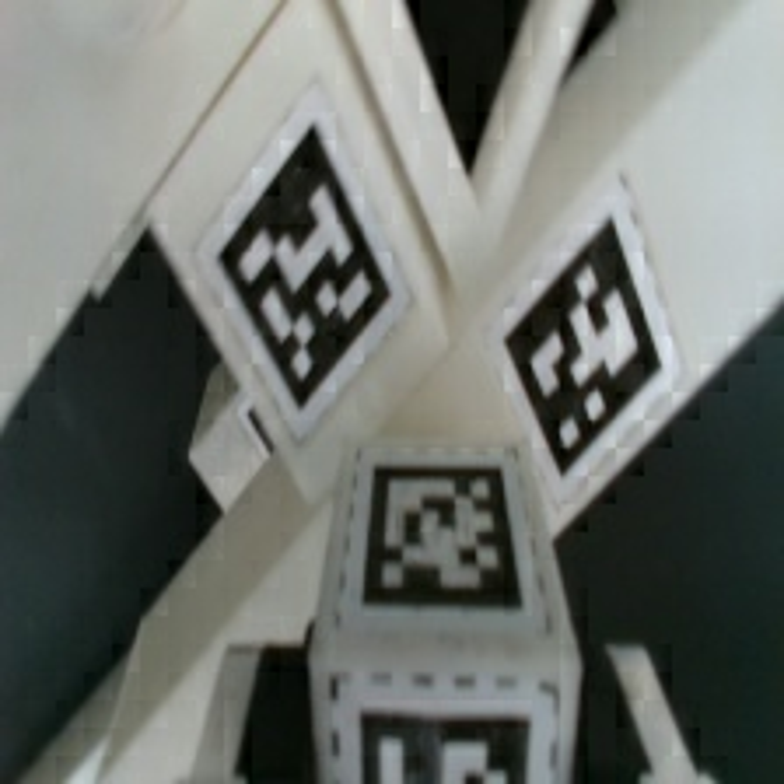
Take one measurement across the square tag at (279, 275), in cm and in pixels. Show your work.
True size ≈ 2.6 cm
Edges: (223, 299), (381, 233)
Apparent size = sqrt((381 - 223)^2 + (299 - 233)^2) = 171 px
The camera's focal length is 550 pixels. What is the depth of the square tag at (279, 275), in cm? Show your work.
Distance from the camera = focal length * true size / apparent size = 550 * 2.6 / 171 = 8.4 cm
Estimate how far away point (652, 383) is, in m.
0.094
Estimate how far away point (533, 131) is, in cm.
9.1
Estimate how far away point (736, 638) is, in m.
0.240
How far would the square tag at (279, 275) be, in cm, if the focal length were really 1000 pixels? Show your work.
Distance from the camera = focal length * true size / apparent size = 1000 * 2.6 / 171 = 15.2 cm
